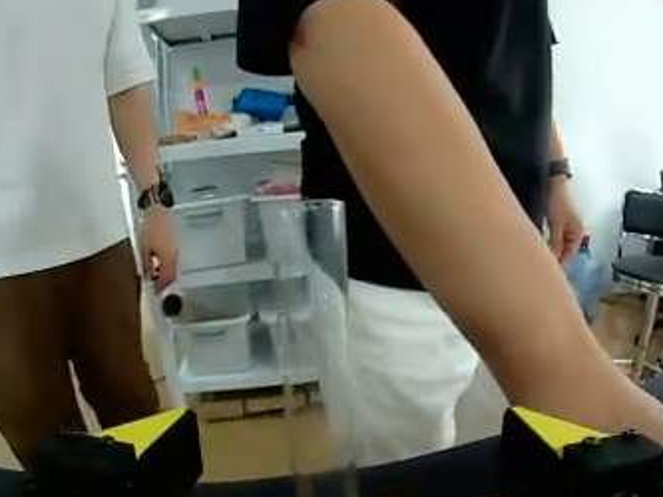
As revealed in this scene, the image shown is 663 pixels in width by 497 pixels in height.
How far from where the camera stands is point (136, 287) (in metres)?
0.729

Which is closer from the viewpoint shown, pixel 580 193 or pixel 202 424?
pixel 202 424

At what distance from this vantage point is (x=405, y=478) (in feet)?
0.848

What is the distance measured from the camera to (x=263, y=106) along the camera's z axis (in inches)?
56.71

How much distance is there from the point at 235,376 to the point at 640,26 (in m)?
2.747

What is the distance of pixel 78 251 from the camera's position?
0.574 meters

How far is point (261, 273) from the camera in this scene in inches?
54.04

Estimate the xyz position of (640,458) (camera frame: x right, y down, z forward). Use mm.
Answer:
(59, 40, 57)

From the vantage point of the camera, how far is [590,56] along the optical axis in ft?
5.769

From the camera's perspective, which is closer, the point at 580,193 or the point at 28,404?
the point at 28,404

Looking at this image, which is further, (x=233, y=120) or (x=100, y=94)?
(x=233, y=120)

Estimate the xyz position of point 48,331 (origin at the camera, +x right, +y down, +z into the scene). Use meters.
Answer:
(-0.447, 0.123, 0.544)

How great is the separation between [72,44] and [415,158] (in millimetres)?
586

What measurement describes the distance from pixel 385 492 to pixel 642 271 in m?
1.298

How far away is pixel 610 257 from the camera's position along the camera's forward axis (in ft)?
6.817

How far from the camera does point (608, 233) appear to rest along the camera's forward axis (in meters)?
2.037

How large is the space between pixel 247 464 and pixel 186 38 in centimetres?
165.2

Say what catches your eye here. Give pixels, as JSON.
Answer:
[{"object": "test tube", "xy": [319, 360]}]
